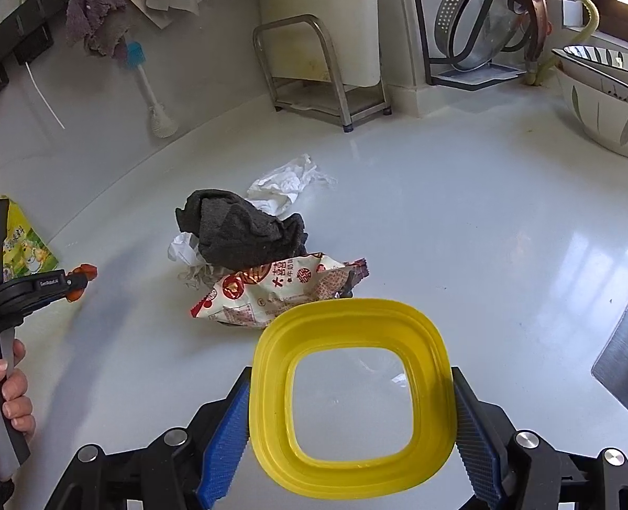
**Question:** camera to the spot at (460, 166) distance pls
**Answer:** 29.6 cm

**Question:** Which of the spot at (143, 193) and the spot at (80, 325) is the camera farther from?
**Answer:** The spot at (143, 193)

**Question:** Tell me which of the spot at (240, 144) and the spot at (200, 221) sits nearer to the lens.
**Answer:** The spot at (200, 221)

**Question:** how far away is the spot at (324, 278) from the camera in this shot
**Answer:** 20.2 cm

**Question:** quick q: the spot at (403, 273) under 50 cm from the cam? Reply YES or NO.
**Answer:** YES

